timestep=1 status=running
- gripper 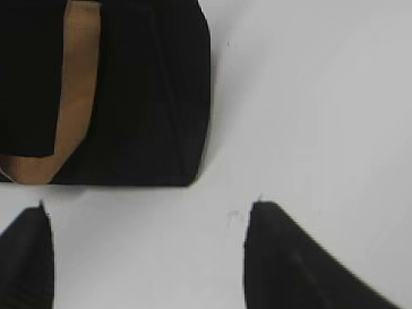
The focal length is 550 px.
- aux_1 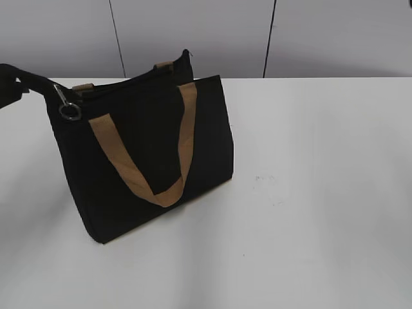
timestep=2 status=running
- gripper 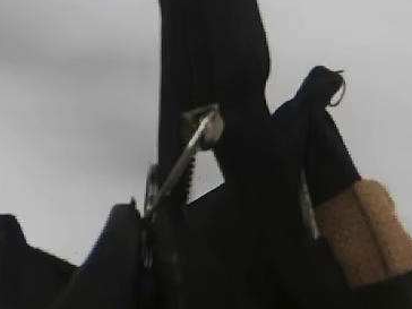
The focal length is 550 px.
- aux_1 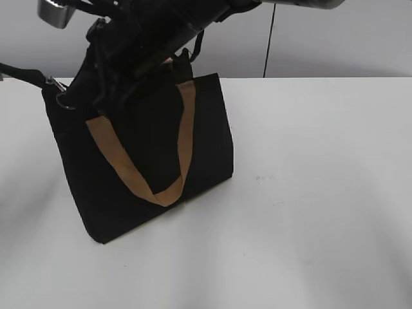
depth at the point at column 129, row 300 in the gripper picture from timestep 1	45.7 cm
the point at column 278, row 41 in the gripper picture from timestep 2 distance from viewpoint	40.1 cm
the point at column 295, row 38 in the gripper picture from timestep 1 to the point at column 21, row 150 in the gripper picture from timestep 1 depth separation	10.4 cm
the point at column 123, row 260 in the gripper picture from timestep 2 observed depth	9.3 cm
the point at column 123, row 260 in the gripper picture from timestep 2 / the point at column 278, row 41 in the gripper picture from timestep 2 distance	33.1 cm
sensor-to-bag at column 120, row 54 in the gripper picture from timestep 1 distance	39.3 cm
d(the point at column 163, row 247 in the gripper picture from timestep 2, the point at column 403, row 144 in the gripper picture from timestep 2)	31.5 cm
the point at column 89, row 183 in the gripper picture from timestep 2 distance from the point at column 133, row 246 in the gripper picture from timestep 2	24.3 cm
